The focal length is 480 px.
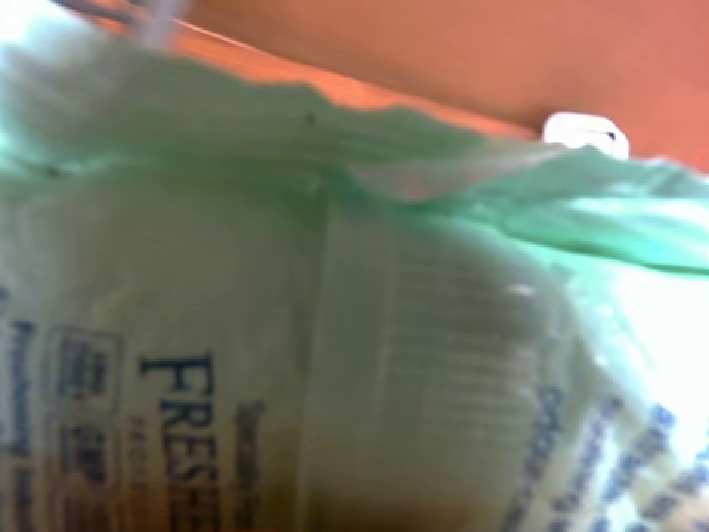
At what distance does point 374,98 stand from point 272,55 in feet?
0.463

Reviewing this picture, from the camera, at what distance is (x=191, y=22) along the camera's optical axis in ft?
1.971

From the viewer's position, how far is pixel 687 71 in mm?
507

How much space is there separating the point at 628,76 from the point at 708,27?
0.079 metres

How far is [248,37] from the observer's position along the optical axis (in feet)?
1.982

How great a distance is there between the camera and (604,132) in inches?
21.19

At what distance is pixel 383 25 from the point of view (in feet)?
1.780

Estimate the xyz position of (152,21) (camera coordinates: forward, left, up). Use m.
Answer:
(0.263, 0.114, 0.138)

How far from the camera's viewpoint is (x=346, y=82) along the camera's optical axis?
2.010 ft

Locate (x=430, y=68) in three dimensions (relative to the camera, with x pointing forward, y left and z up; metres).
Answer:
(0.584, -0.091, 0.238)

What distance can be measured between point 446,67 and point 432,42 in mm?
39

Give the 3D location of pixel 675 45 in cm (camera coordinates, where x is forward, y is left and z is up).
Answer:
(48.2, -31.3, 21.6)

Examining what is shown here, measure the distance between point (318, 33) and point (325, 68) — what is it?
0.051m

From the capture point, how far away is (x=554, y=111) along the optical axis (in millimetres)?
602

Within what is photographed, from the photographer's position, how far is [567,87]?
56.3cm

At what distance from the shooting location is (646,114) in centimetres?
57.2
